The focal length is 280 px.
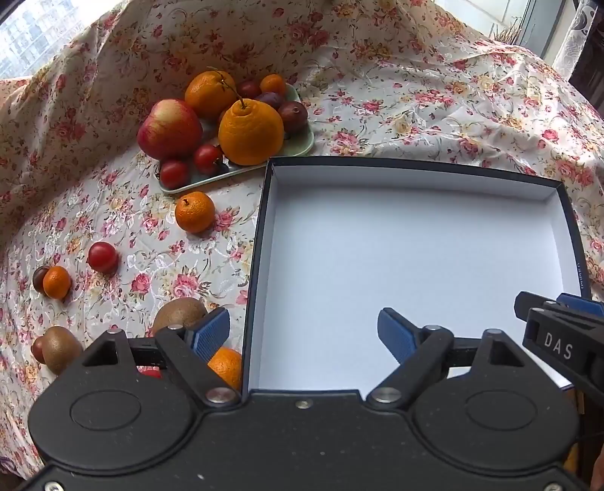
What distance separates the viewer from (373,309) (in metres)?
0.226

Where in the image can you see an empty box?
(558,196)

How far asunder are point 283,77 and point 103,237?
0.315 metres

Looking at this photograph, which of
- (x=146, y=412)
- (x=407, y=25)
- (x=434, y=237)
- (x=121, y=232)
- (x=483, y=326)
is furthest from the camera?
(x=407, y=25)

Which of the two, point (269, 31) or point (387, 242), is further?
point (269, 31)

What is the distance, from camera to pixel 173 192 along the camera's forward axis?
11.11 inches

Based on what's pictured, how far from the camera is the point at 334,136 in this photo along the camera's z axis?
299 millimetres

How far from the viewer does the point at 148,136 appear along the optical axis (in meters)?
0.252

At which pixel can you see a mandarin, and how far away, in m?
(194, 211), 0.249 m

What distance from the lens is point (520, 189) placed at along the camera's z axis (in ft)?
0.771

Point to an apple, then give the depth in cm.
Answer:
[170,128], 25.4 cm

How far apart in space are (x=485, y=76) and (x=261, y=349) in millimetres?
505

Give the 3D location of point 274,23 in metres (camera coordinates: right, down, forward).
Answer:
(-0.038, -0.284, 0.276)

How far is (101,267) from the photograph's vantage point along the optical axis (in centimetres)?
24.9

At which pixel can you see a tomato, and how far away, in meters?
(102,257), 0.247 meters

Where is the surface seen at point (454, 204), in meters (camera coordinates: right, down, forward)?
(0.152, -0.043, 0.255)

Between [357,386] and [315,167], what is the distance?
19.2 cm

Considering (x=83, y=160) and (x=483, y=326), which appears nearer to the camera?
(x=483, y=326)

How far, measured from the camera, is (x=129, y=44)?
0.237 meters

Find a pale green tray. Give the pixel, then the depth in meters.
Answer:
[298, 147], 0.297 meters

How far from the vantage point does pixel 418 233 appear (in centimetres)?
24.7

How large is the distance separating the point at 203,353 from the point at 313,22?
1.278ft
